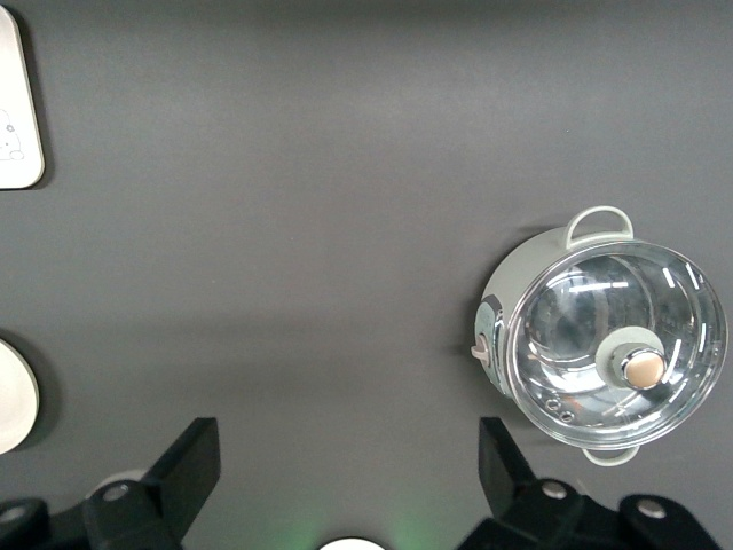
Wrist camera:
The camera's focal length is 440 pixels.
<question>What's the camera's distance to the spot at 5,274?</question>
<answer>608 mm</answer>
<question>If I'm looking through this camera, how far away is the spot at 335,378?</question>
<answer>638 mm</answer>
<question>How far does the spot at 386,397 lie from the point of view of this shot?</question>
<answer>644 mm</answer>
